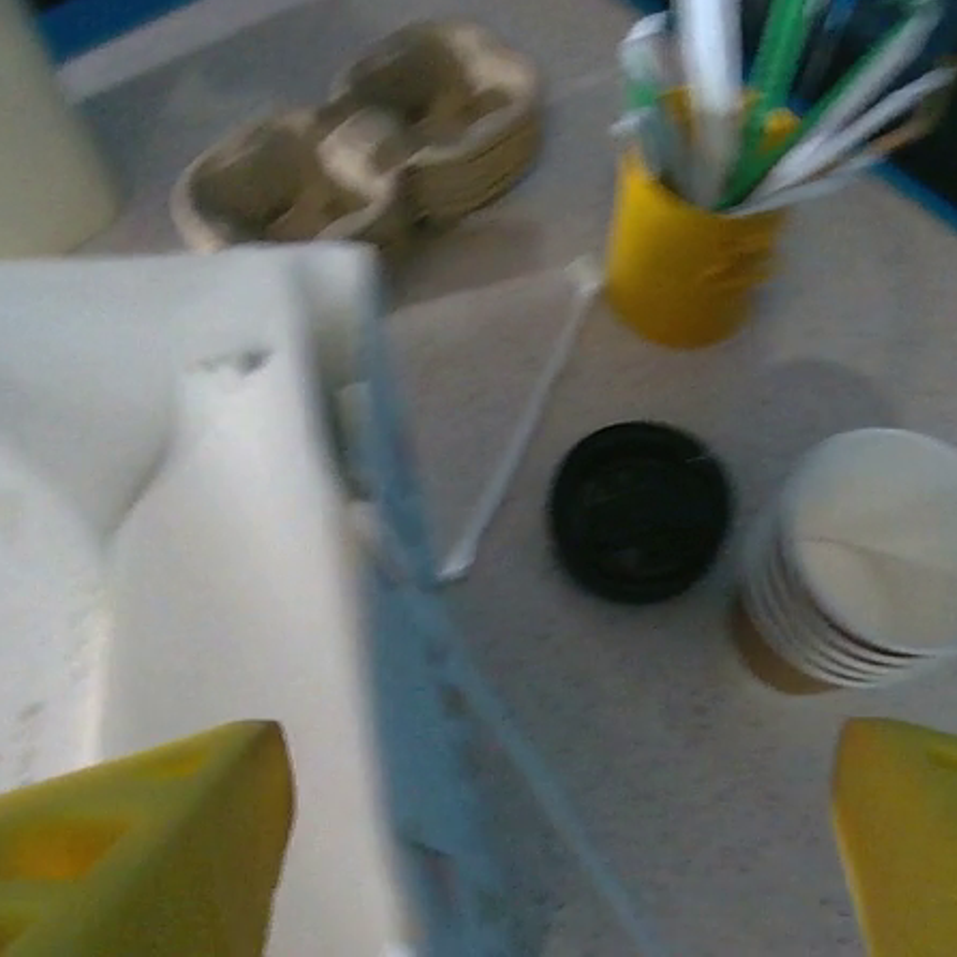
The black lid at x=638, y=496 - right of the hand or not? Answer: yes
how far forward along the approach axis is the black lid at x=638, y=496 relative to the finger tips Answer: 0.308 metres
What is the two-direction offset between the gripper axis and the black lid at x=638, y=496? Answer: right: 0.043 metres, then down: 0.140 metres
